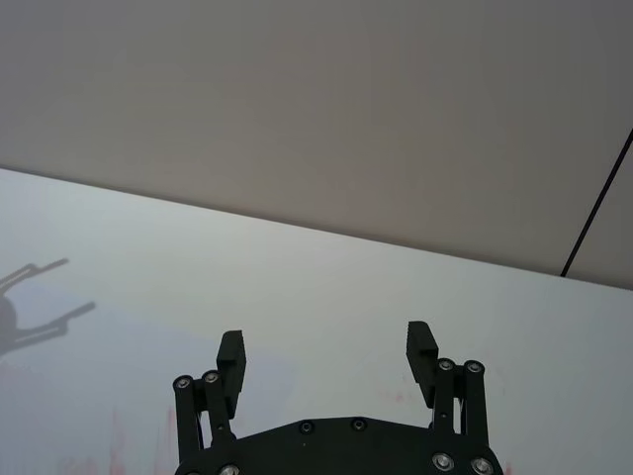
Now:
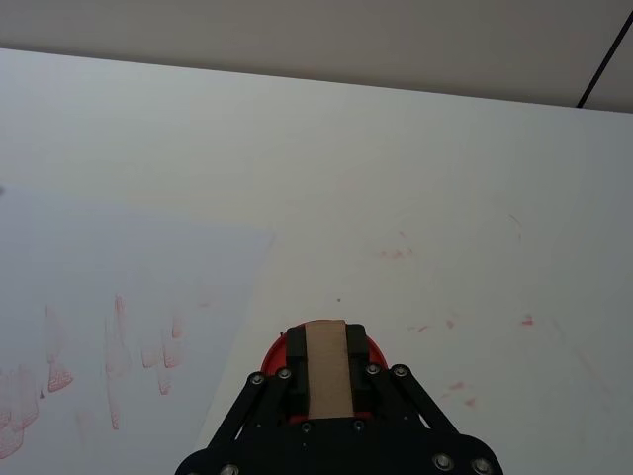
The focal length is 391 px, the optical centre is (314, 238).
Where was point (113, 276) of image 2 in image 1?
[168, 388]
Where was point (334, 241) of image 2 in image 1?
[347, 377]
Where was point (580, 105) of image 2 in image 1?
[563, 274]
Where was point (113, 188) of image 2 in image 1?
[176, 313]
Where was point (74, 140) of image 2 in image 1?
[151, 269]
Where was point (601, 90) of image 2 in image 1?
[579, 264]
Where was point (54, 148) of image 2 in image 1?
[136, 275]
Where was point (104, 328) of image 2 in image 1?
[156, 432]
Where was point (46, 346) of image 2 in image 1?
[110, 443]
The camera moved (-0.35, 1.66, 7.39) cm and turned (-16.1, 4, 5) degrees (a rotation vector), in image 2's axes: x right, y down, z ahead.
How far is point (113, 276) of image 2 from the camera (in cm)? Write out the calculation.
In image 1: (168, 388)
Lens distortion: small
With the camera's turn undone = (168, 388) rotated by (16.1, -4, -5) degrees = (156, 286)
Shift in x = 156 - 113 = 43 px
Pixels from centre = 156 - 314 = -158 px
Depth = (focal length * move right - pixels from centre * move ahead) / shift = (391 * (-0.35) - (-158) * 7.39) / 43 = (-136.85 - (-1167.62)) / 43 = 1030.77 / 43 = 24.0 cm
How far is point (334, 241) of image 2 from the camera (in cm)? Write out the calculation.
In image 1: (347, 377)
Lens distortion: small
With the camera's turn undone = (347, 377) rotated by (16.1, -4, -5) degrees = (325, 260)
Shift in y = 260 - 241 = 19 px
Pixels from centre = 260 - 238 = 22 px
Depth = (focal length * move down - pixels from centre * move ahead) / shift = (391 * 1.66 - 22 * 7.39) / 19 = (649.06 - 162.58) / 19 = 486.48 / 19 = 25.6 cm
